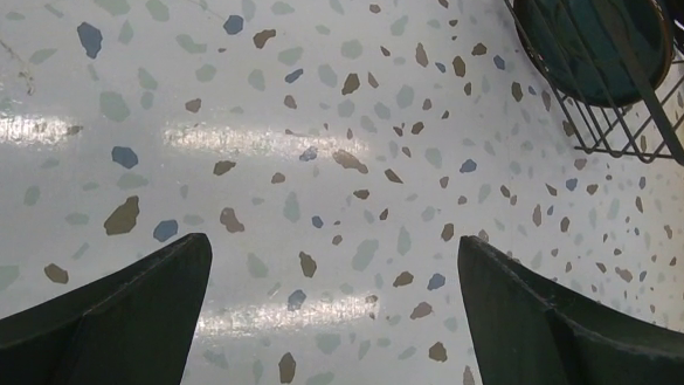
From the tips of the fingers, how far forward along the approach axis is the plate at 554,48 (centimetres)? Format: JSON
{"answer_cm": 26.6}

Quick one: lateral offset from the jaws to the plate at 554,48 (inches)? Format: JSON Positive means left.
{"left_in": -7.3}

